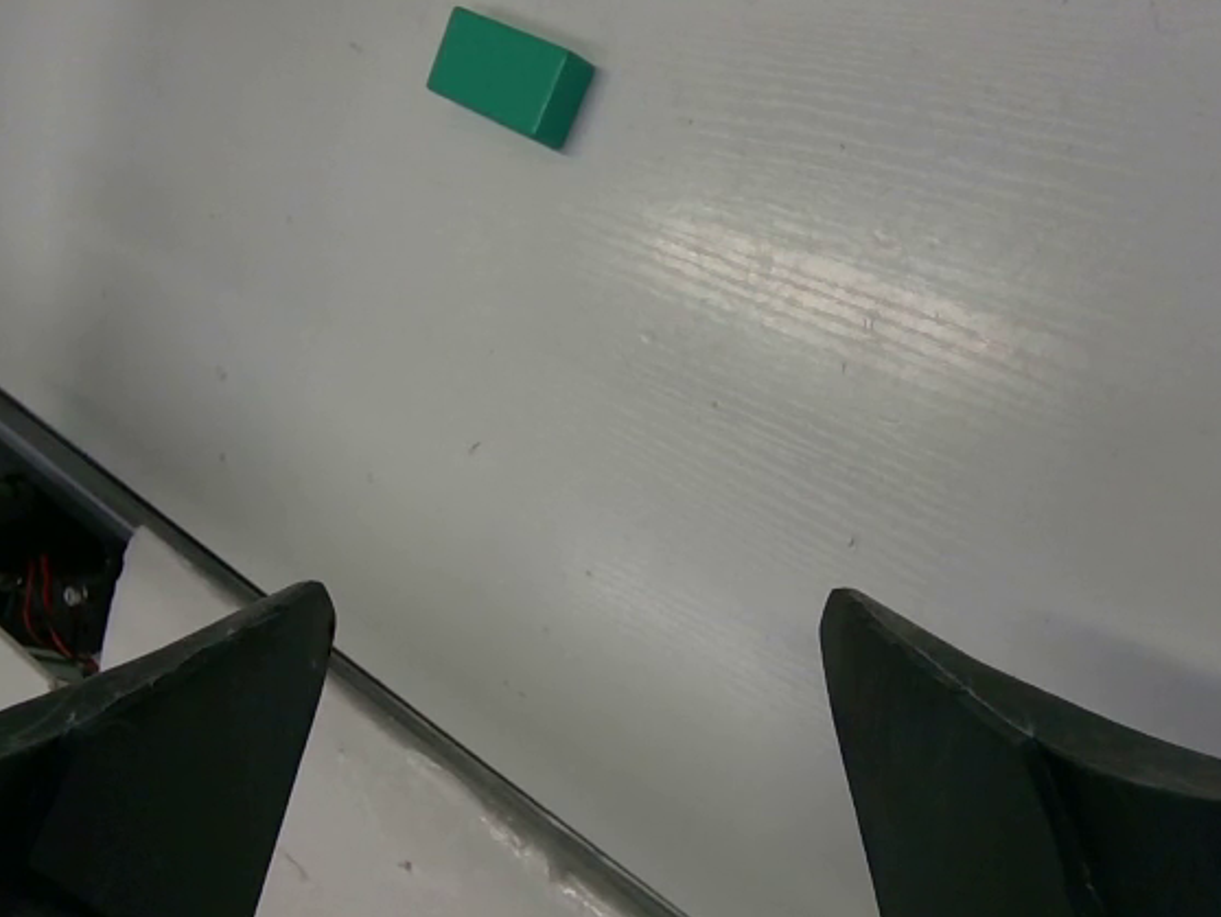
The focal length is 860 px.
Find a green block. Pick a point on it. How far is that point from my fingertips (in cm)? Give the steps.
Where the fingertips would meet: at (572, 605), depth ≈ 14.9 cm
Green block: at (502, 73), depth ≈ 29.1 cm
Forward = object depth − fingertip depth = 29.1 − 14.9 = 14.2 cm
Right of the fingertips ≈ -3.0 cm
Down from the fingertips ≈ -16.3 cm
Distance = √(forward² + right² + down²) = √(14.2² + (-3.0)² + (-16.3)²) = 21.8 cm
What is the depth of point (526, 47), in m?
0.285
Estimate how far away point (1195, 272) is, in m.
0.199
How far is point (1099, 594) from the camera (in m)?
0.212
